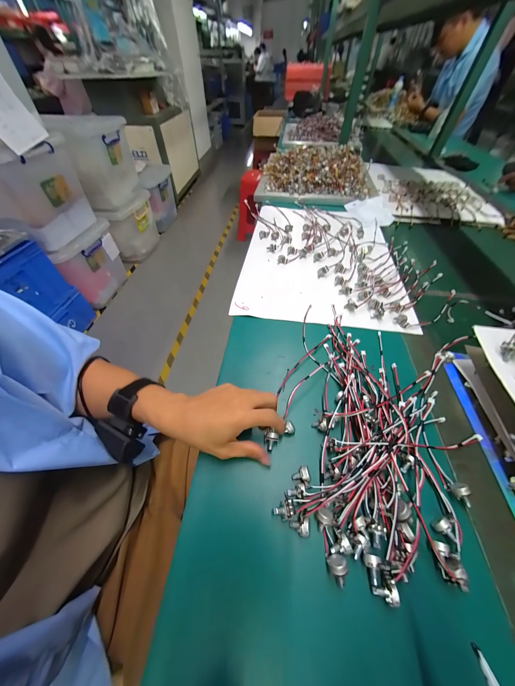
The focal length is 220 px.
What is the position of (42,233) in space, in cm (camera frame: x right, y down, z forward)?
(-104.3, -53.1, 105.4)

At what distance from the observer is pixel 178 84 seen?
175.3 cm

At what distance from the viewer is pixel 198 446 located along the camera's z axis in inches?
9.55

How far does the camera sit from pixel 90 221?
1.228 metres

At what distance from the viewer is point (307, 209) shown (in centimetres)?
70.3

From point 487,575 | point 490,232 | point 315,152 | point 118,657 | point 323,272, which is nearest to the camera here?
point 487,575

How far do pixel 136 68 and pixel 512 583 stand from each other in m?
2.542

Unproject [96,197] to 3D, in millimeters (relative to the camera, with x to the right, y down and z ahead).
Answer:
(-973, -885, 1315)

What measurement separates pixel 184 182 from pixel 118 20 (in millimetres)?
941

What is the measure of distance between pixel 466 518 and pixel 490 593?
54mm

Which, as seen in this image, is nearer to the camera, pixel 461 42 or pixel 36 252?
pixel 36 252

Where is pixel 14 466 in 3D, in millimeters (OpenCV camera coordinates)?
(-215, 109, 192)

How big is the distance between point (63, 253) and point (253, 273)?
121.7cm

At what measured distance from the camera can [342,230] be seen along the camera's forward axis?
592mm

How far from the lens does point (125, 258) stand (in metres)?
1.673

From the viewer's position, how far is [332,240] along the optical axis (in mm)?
573

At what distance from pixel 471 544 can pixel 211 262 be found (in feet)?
6.189

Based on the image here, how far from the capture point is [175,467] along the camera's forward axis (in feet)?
1.343

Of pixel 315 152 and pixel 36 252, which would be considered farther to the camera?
pixel 36 252

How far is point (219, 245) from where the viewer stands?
1.936 metres

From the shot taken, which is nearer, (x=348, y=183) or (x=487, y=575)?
(x=487, y=575)

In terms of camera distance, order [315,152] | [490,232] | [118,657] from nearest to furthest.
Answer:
1. [118,657]
2. [490,232]
3. [315,152]

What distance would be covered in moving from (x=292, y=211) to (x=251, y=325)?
0.498m
